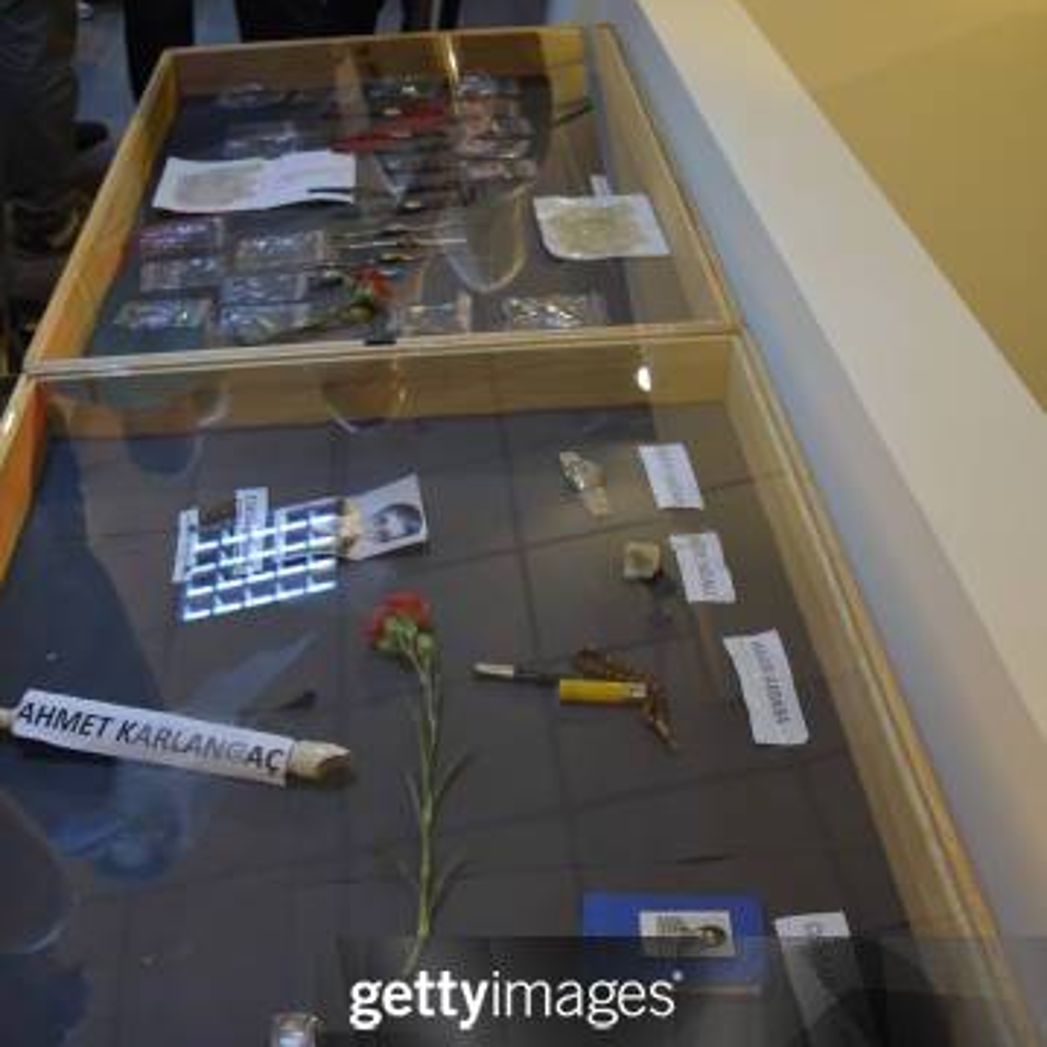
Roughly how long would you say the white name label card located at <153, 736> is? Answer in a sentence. The span of the white name label card located at <153, 736> along its longest direction is 0.20 metres.
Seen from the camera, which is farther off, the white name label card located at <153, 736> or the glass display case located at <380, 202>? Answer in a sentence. Of the white name label card located at <153, 736> and the glass display case located at <380, 202>, the more remote from the camera is the glass display case.
